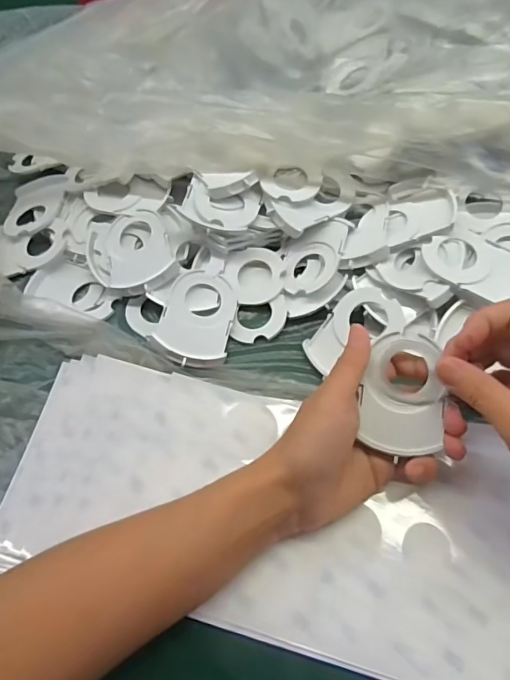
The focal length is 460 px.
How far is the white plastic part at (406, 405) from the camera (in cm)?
29.6
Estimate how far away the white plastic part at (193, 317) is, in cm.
37.1
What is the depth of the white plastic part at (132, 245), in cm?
39.8
